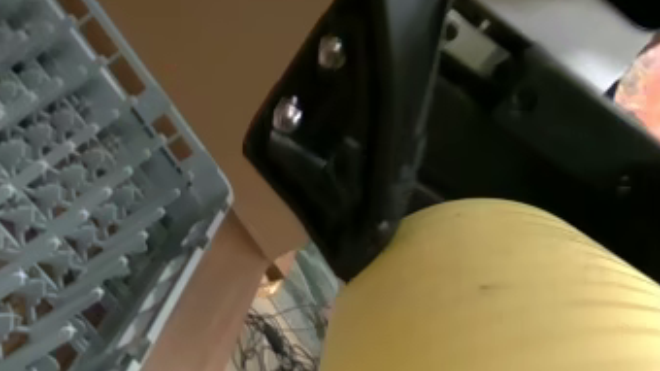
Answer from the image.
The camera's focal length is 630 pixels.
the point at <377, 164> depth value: 12.2 cm.
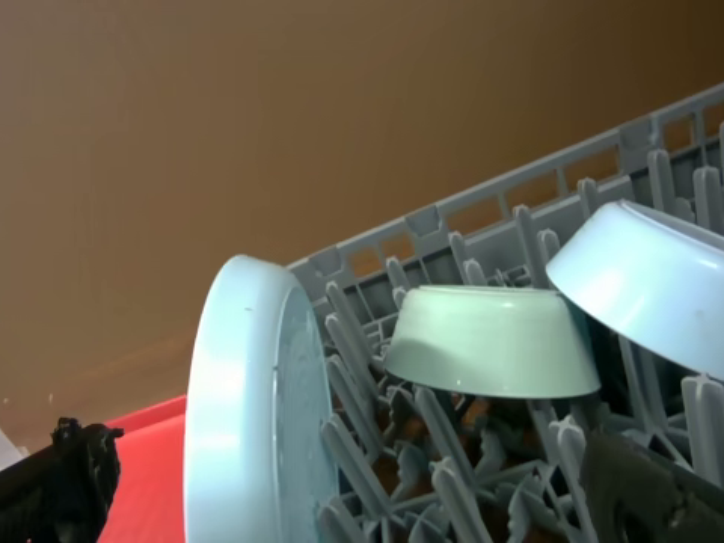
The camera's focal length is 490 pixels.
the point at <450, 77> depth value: 53.2 cm.
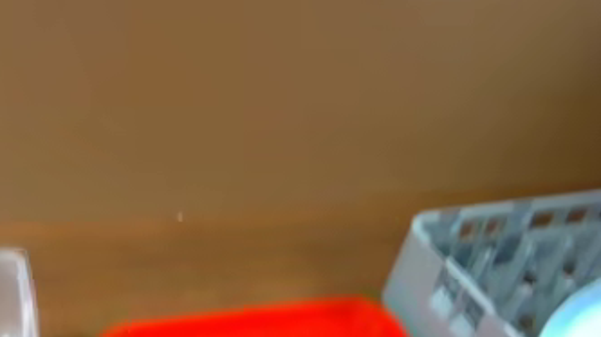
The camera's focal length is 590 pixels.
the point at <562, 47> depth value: 76.9 cm.
